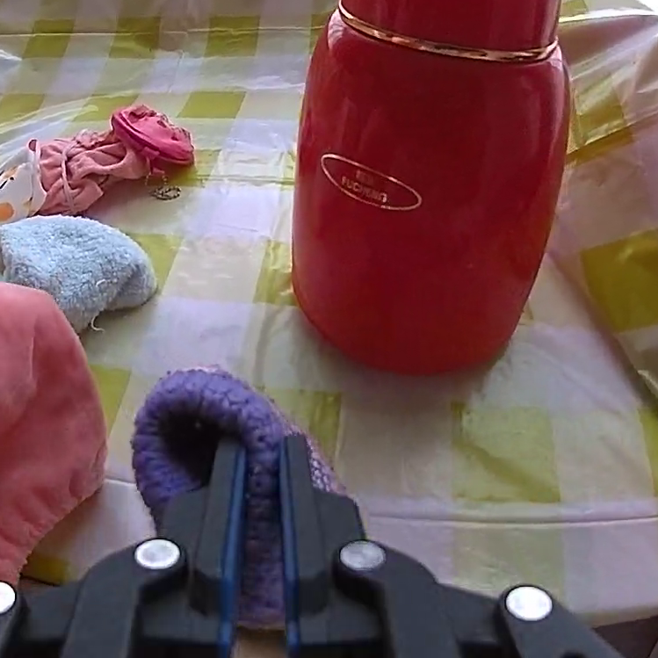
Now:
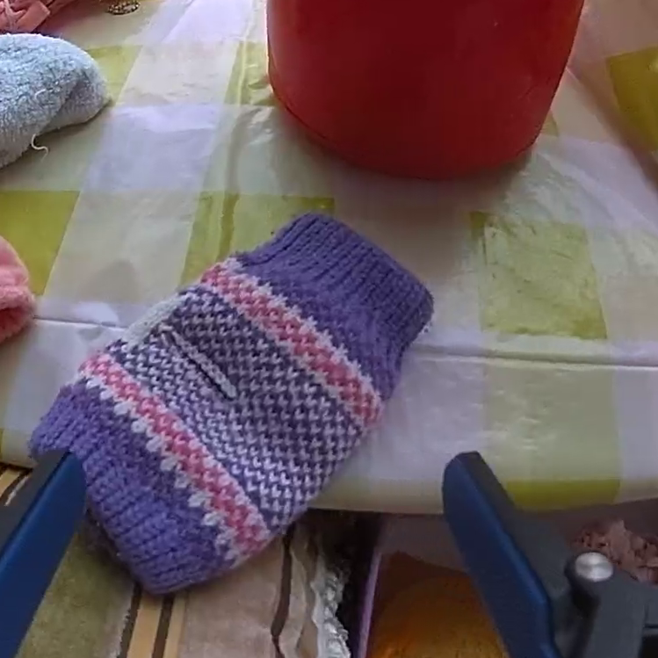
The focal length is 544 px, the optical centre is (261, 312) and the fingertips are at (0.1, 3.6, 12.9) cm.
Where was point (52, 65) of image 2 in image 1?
[110, 257]
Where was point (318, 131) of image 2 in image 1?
[331, 338]
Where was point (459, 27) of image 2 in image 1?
[443, 268]
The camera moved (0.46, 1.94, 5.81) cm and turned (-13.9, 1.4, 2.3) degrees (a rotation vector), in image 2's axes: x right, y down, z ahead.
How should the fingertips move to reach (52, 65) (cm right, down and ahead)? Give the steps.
In image 1: (110, 257)
Lens distortion: too large to triangulate
Depth by eye ≈ 23.1 cm
Right of the camera ≈ -10.2 cm
Down from the camera ≈ -12.0 cm
Offset = (right, down, depth) - fingertips = (-10.2, -12.0, 23.1) - (0.1, 3.6, 12.9) = (-10.3, -15.6, 10.2) cm
Between the fingers? no
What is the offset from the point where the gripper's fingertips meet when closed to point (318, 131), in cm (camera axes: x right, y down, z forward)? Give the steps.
In image 1: (331, 338)
Lens distortion: too large to triangulate
Depth by eye ≈ 22.5 cm
Right of the camera ≈ 2.5 cm
Down from the camera ≈ -7.8 cm
Offset = (right, down, depth) - fingertips = (2.5, -7.8, 22.5) - (0.1, 3.6, 12.9) = (2.4, -11.4, 9.6) cm
Between the fingers? no
